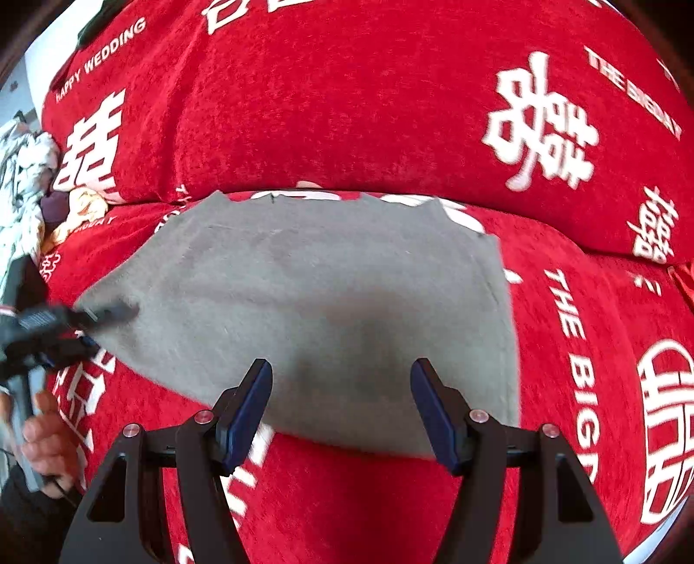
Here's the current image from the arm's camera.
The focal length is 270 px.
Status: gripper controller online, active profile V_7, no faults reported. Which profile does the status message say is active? V_7
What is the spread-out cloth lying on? A red cover with white writing
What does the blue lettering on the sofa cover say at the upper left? The lettering is white; it says "HAPPY WEDDING".
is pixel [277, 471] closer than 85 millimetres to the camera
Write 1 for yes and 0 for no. 0
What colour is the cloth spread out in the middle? Grey
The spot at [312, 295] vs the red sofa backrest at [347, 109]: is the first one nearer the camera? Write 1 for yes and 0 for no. 1
